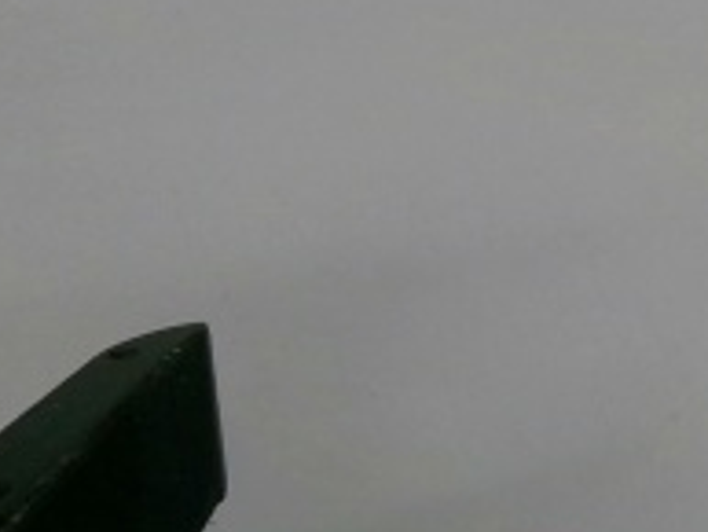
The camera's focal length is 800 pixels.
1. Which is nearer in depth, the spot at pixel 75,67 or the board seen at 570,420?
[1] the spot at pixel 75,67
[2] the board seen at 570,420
2
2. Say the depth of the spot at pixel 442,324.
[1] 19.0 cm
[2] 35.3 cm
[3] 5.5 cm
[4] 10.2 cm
1
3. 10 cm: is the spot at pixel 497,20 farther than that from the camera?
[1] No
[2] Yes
2
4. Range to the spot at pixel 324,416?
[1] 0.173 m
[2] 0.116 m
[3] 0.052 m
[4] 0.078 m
1
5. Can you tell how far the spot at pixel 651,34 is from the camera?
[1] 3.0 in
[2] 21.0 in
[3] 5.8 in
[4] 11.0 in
4
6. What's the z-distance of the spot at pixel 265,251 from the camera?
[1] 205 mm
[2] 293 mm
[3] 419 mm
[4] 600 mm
1
